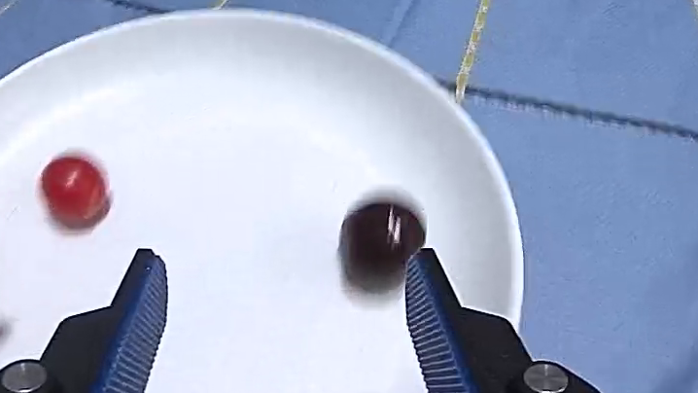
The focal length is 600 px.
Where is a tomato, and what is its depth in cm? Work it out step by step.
Position in the image: (74, 192)
Edge pixels: (62, 155), (87, 229)
Span in the image = sqrt((87 - 62)^2 + (229 - 155)^2) = 78 px
True span ≈ 3.2 cm
Depth = focal length * true span / span in the image = 600 * 3.2 / 78 = 24.6 cm
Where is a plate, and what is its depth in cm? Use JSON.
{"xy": [227, 73], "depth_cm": 29.4}
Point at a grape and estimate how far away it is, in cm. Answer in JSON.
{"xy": [383, 233], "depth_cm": 20.8}
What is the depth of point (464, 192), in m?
0.22
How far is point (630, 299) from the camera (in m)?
0.21
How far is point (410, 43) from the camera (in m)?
0.34
